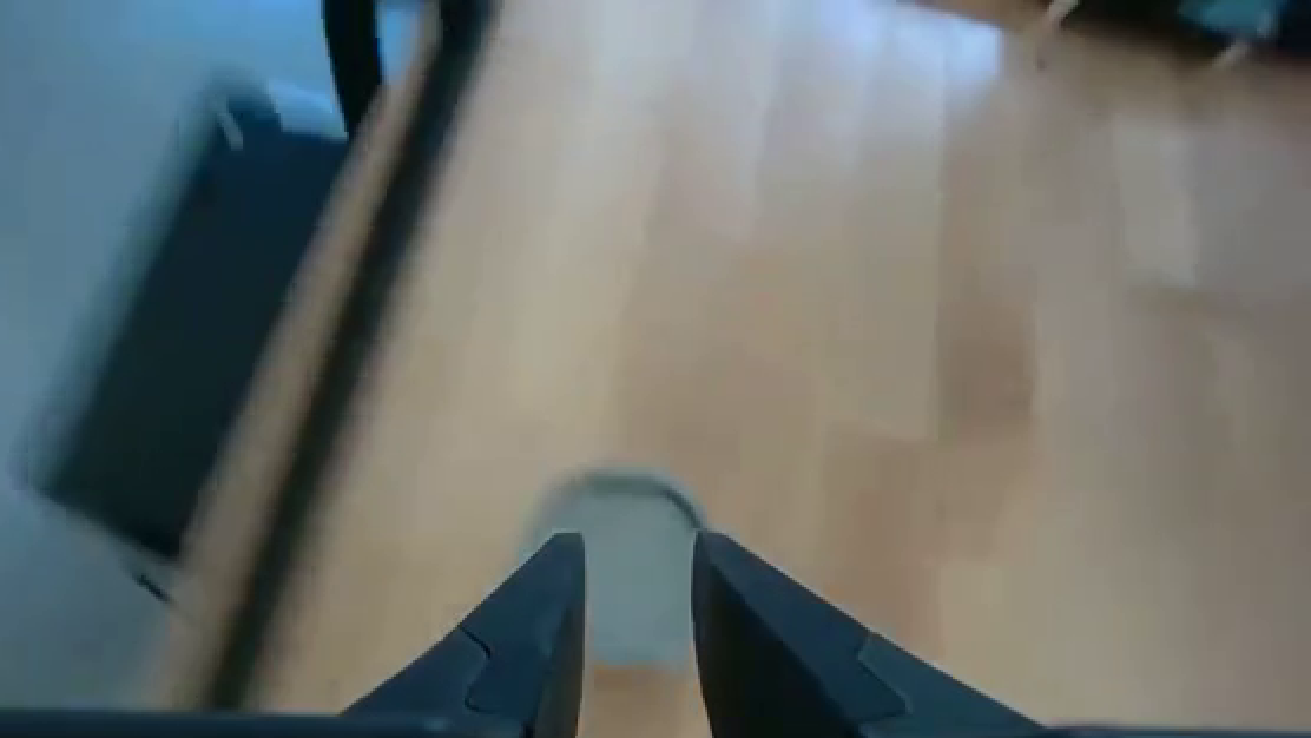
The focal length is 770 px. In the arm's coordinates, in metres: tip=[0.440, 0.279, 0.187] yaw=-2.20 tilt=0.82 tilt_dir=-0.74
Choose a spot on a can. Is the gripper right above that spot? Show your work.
Can: at (614, 524)
Going straight down, the gripper lands at: (535, 715)
Gap right in the picture ≈ 0.021 m
Gap up in the picture ≈ 0.053 m
Picture right, in the arm's axes = (cos(yaw), sin(yaw)) = (cos(-2.20), sin(-2.20)) = (-0.589, -0.808)
Picture up, in the arm's axes = (-sin(yaw), cos(yaw)) = (0.808, -0.589)
Move = gap right × picture right + gap up × picture up = 0.021 × (-0.589, -0.808) + 0.053 × (0.808, -0.589) = (0.030, -0.048) m
New position = tip + move = (0.440, 0.279) + (0.030, -0.048) = (0.470, 0.231) m
Distance to move = √(0.030² + (-0.048)²) = 0.057 m
Lined up (within 0.02 m)? 0.057 ≥ 0.02, so no
